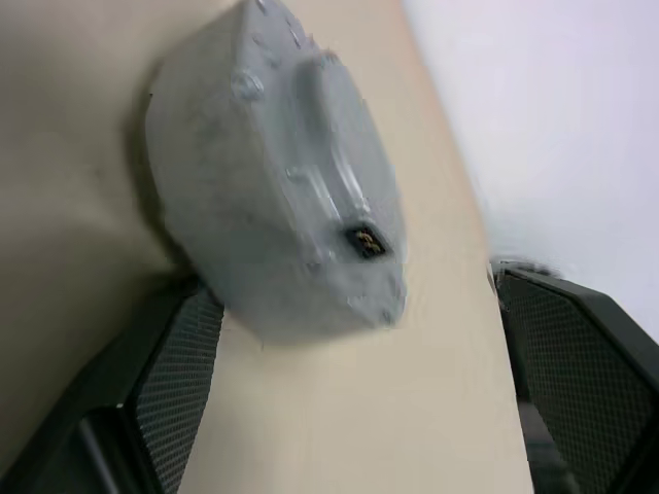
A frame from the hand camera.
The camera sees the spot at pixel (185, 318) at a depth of 2.9 in.
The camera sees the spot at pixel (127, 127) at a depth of 3.4 in.
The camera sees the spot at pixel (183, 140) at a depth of 2.8 in.
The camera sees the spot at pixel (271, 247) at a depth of 2.9 in.
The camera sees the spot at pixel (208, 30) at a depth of 3.2 in.
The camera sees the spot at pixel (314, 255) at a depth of 2.9 in.
